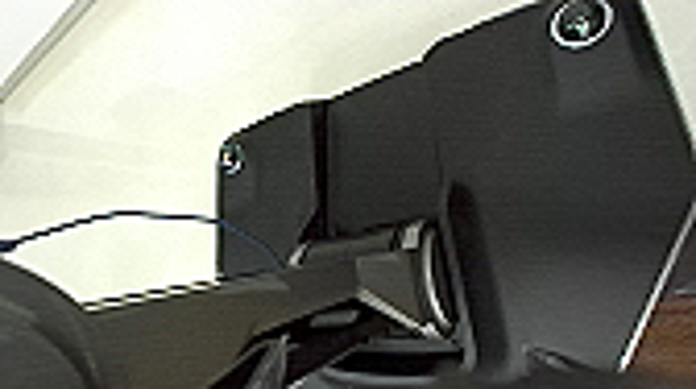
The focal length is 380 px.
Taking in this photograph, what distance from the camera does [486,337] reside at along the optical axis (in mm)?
391

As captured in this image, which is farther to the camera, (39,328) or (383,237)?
(383,237)

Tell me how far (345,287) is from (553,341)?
0.23m

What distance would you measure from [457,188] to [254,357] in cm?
32.1

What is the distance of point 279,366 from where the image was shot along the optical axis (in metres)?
0.15

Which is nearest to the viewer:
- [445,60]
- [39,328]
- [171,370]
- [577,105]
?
[39,328]

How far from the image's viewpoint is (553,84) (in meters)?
0.40

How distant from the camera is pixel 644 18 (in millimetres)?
365

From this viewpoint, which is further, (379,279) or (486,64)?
(486,64)

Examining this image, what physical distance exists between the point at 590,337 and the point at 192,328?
358mm

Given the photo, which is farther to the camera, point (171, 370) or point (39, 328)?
point (171, 370)

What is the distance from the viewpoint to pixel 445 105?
45.5 cm

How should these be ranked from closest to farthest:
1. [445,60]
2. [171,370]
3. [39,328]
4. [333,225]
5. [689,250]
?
1. [39,328]
2. [171,370]
3. [689,250]
4. [445,60]
5. [333,225]

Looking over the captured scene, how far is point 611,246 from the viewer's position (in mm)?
355

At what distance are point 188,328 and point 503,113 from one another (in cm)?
38.2

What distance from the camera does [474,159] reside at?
0.43 metres

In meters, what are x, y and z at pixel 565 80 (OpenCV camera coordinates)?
(0.231, -0.121, 0.396)

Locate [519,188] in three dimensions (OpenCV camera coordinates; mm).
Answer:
(184, -6, 400)

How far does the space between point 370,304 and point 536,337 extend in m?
0.18

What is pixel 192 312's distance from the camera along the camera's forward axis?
0.604 feet

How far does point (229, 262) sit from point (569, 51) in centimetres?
57.0

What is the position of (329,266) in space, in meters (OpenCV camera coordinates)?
(-0.014, 0.057, 0.293)

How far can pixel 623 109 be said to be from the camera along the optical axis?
14.41 inches
